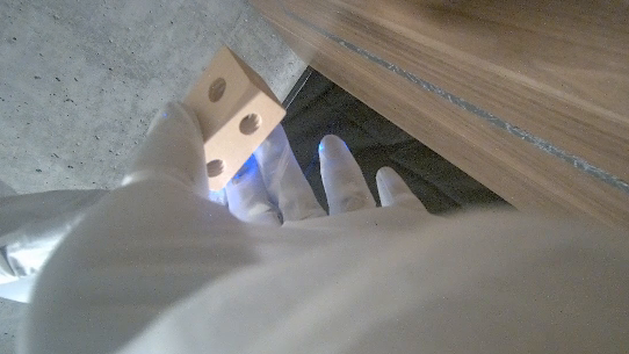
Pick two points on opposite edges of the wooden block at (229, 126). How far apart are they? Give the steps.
True size ≈ 3.9 cm
Edge pixels: (190, 93), (254, 148)
Size in pixels = √((254 − 190)² + (148 − 93)²) = 84 px
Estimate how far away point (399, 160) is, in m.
0.576
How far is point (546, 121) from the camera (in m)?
0.202
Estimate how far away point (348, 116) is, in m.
0.675
